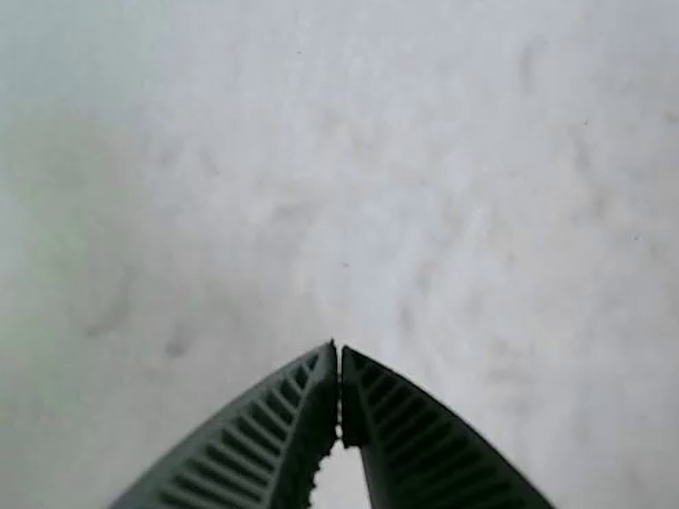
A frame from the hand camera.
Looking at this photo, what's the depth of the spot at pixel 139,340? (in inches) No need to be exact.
7
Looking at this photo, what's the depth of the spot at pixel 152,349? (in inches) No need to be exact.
7
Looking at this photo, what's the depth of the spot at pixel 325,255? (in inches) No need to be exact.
7
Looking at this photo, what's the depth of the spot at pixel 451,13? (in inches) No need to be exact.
7
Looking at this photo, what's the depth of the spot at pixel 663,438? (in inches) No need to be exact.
6
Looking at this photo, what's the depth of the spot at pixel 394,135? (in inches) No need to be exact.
7
